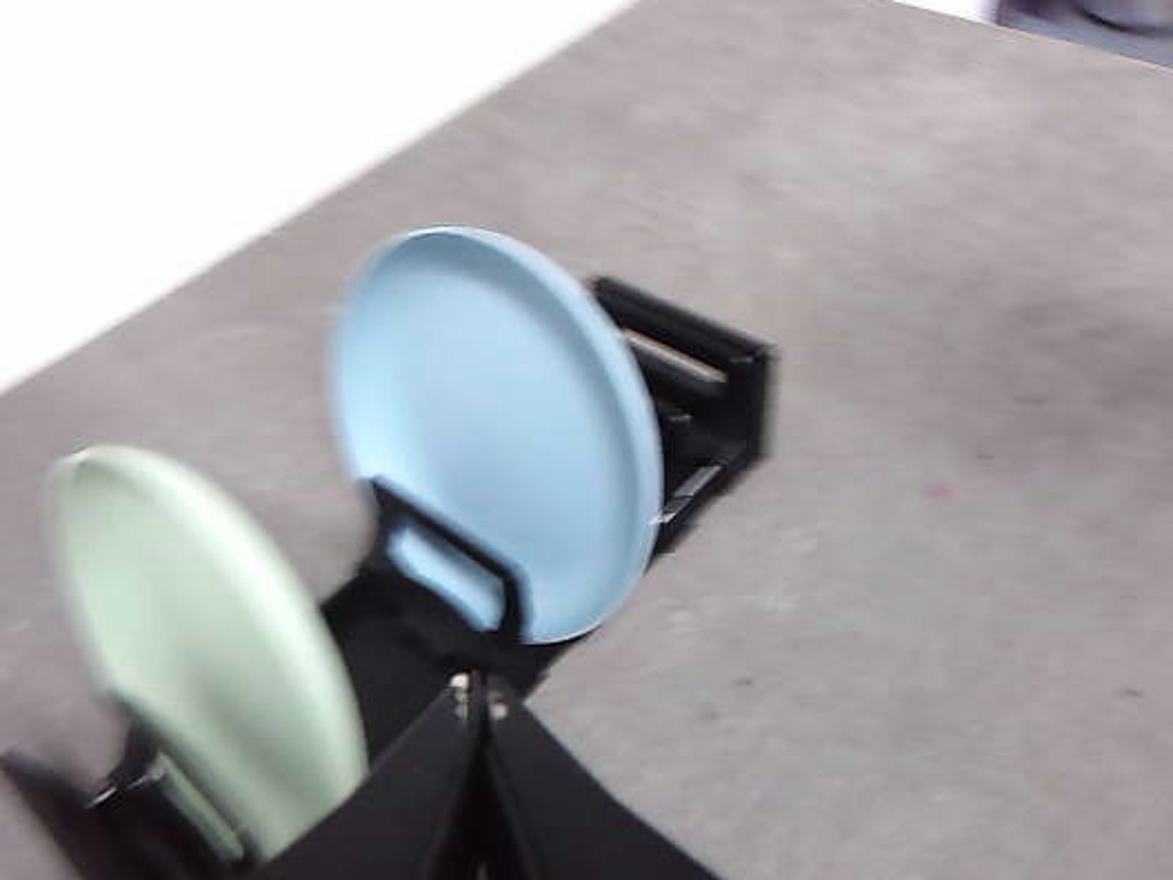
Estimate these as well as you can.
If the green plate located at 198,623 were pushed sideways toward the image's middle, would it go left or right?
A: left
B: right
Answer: B: right
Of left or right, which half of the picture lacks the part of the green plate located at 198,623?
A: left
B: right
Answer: B: right
